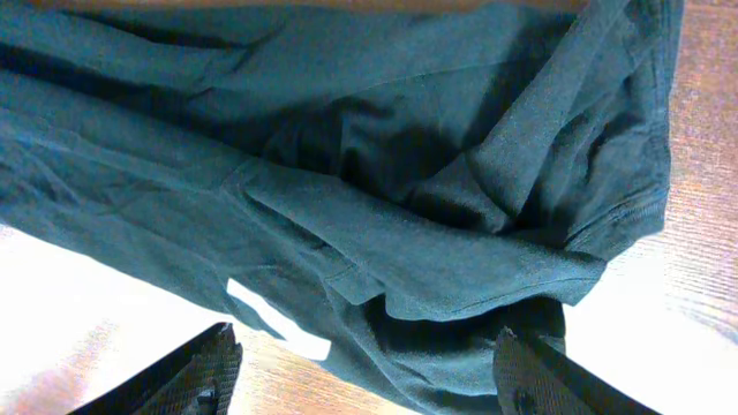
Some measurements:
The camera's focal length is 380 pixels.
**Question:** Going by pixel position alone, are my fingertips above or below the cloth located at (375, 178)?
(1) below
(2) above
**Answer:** 1

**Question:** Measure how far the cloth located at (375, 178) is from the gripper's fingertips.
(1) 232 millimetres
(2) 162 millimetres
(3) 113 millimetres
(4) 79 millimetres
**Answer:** 3

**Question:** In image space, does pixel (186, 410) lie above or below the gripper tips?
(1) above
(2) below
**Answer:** 2

